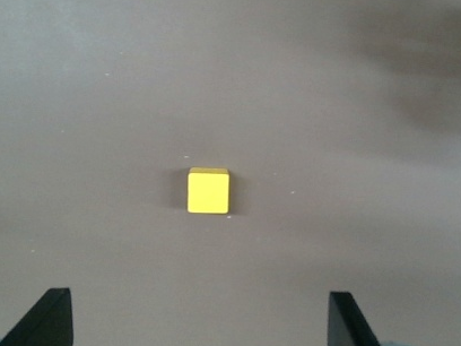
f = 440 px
Input: Along the direction of approach, how far does the block lie ahead of the tips?
[A] 30.1 inches
[B] 61.9 inches
[C] 7.2 inches
[D] 14.7 inches
Output: D
